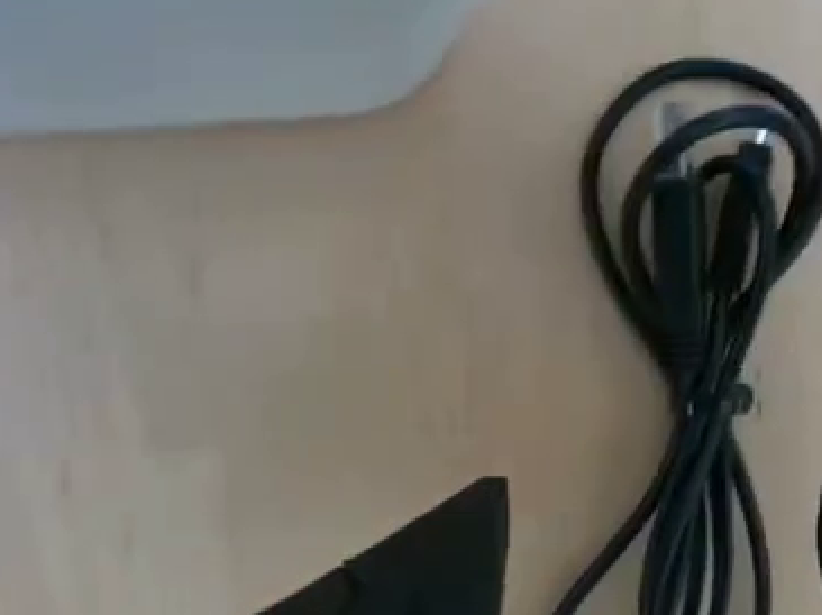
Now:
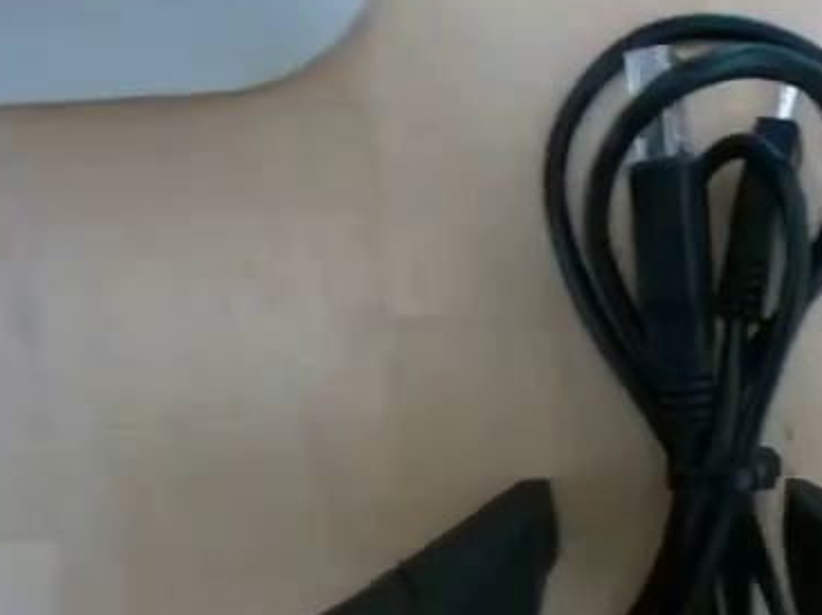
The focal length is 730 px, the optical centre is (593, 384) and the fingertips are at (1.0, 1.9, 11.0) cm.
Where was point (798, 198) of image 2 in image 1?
[769, 202]
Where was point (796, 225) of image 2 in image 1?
[767, 222]
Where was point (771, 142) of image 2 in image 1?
[750, 162]
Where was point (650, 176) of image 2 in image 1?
[666, 193]
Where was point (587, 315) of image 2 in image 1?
[611, 286]
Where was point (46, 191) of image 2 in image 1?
[215, 198]
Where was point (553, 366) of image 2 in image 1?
[585, 325]
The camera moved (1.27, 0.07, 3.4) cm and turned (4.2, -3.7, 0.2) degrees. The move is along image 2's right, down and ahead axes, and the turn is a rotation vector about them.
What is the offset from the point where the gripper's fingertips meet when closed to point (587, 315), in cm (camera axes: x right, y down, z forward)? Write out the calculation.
In image 1: (611, 286)
Lens distortion: small
Without the rotation = (611, 286) rotated by (-4.2, 3.7, -0.2) degrees = (658, 340)
Parallax in x = 658 − 587 = 71 px
Pixels from centre = 658 − 593 = 65 px
Depth = (focal length × move right − pixels from centre × move ahead) ÷ parallax = (730 × 1.27 − 65 × 3.4) ÷ 71 = (927.1 − 221) ÷ 71 = 706.1 ÷ 71 = 9.9 cm
Right of the camera = (x − centre x) × depth ÷ focal length = (587 − 593) × 9.9 ÷ 730 = -0.1 cm
Down from the camera = (y − centre y) × depth ÷ focal length = (315 − 384) × 9.9 ÷ 730 = -0.9 cm
Offset = (right, down, depth) − fingertips = (-0.1, -0.9, 9.9) − (1.0, 1.9, 11.0) = (-1.1, -2.8, -1.1) cm
If I closed now, would that point be between the fingertips? no
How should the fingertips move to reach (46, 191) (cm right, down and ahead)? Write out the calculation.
In image 1: (215, 198)
Lens distortion: small
Without the rotation = (215, 198) rotated by (-4.2, 3.7, -0.2) degrees = (278, 260)
Parallax in x = 278 − 46 = 232 px
Pixels from centre = 278 − 593 = -315 px
Depth = (focal length × move right − pixels from centre × move ahead) ÷ parallax = (730 × 1.27 − (-315) × 3.4) ÷ 232 = (927.1 − (-1071)) ÷ 232 = 1998.1 ÷ 232 = 8.6 cm
Right of the camera = (x − centre x) × depth ÷ focal length = (46 − 593) × 8.6 ÷ 730 = -6.4 cm
Down from the camera = (y − centre y) × depth ÷ focal length = (191 − 384) × 8.6 ÷ 730 = -2.3 cm
Offset = (right, down, depth) − fingertips = (-6.4, -2.3, 8.6) − (1.0, 1.9, 11.0) = (-7.4, -4.2, -2.4) cm
If I closed now, would that point be between the fingertips? no
